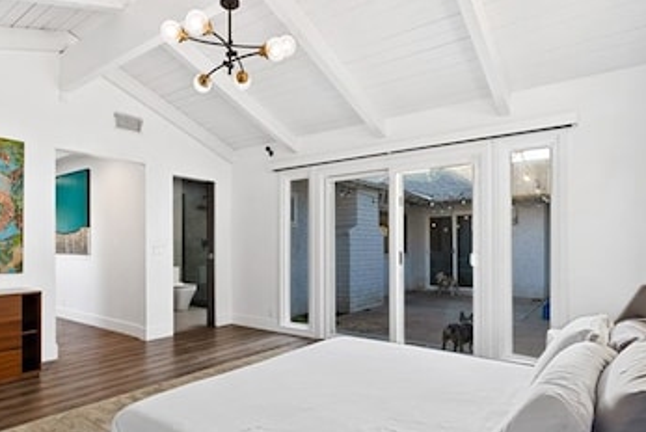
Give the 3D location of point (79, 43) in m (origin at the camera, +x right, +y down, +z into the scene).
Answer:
(-2.39, -1.65, 4.07)

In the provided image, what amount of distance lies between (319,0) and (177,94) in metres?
2.33

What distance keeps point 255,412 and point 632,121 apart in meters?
3.79

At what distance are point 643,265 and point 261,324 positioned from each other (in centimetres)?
417

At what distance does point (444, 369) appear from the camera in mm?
2254

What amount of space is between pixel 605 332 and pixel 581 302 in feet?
6.40

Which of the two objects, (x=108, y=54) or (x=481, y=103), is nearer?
(x=108, y=54)

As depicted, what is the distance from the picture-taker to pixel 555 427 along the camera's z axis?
3.48 feet

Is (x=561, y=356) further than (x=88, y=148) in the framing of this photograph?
No

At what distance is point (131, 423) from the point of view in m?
1.54

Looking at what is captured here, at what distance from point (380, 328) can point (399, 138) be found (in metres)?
2.20

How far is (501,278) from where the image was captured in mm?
4207

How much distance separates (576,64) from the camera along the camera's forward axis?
3.86 meters

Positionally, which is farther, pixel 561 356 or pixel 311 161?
pixel 311 161

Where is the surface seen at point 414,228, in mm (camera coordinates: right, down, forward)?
(990, 169, 5034)

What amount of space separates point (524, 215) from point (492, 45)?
158 centimetres

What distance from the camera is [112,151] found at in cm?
476

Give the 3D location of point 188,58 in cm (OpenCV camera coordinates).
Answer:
(-128, -144, 401)

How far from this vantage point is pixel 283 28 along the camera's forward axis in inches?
153

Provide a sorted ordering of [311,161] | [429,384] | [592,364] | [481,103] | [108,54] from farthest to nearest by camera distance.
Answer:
1. [311,161]
2. [481,103]
3. [108,54]
4. [429,384]
5. [592,364]

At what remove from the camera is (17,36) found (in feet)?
12.6

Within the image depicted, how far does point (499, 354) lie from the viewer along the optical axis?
165 inches

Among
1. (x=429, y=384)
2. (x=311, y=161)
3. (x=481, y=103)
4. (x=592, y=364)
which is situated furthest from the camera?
(x=311, y=161)
